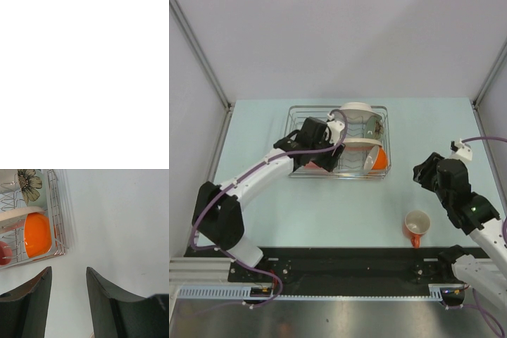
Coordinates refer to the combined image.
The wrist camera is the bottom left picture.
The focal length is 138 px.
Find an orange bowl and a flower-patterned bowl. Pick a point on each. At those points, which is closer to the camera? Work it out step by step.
Orange bowl: at (37, 233), depth ~ 28.0 cm
Flower-patterned bowl: at (31, 185), depth ~ 31.0 cm
Depths: 28.0 < 31.0
Closer to the camera: orange bowl
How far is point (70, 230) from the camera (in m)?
0.38
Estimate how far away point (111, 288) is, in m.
0.09
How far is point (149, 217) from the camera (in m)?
0.30
